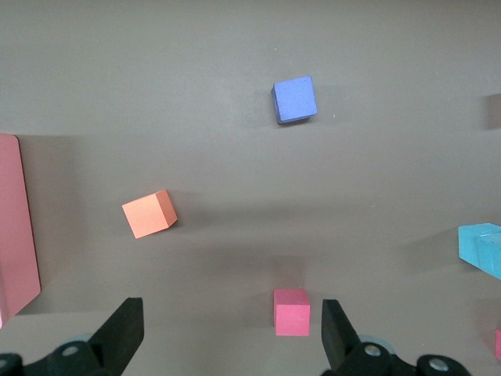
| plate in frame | NO |
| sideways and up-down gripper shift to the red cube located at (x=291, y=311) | 3.0 inches right, 6.9 inches down |
